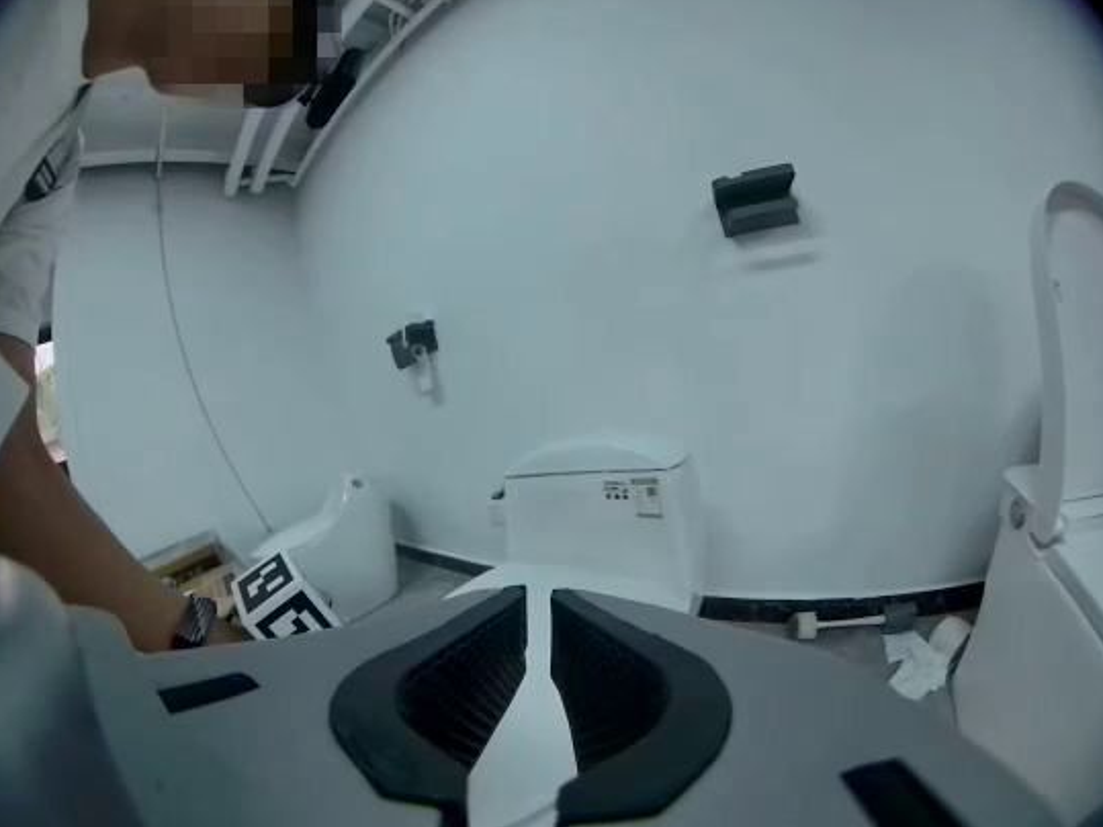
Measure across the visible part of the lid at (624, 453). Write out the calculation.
Actual size ≈ 32.0 cm
Edges: (519, 459), (685, 450)
Apparent size = √((685 − 519)² + (459 − 450)²) = 166 px
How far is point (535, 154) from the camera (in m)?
0.693
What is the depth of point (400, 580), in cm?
144.6
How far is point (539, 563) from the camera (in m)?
0.629
